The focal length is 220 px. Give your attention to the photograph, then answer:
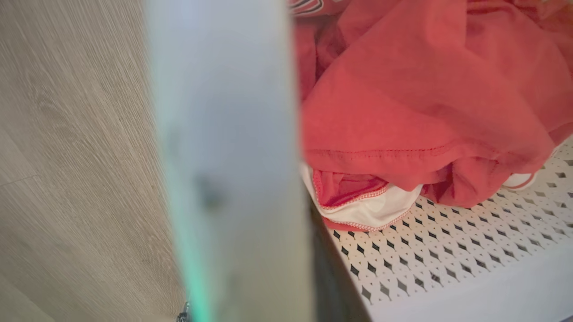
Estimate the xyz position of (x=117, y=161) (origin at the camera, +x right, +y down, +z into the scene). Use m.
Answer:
(-0.244, 0.012, 0.314)

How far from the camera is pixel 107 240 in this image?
36.3 cm

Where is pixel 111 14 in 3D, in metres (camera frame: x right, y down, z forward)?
(-0.203, -0.163, 0.247)

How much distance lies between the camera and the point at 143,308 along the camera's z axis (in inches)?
17.59

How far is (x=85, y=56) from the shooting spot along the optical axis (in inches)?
10.11

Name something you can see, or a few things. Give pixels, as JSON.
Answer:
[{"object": "blurred pale band", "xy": [224, 156]}]

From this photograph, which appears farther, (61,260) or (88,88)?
(61,260)

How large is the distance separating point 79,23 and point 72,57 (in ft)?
0.132

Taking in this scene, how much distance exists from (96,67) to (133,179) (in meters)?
0.160

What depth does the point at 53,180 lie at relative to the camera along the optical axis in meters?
0.307

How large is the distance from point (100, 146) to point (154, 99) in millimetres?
105

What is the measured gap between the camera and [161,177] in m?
0.336

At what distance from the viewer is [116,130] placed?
297 millimetres

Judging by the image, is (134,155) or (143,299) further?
(143,299)

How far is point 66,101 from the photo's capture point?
27.1cm

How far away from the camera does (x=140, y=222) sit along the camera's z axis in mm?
361

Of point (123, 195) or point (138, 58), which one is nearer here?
point (138, 58)

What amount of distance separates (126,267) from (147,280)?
0.050m
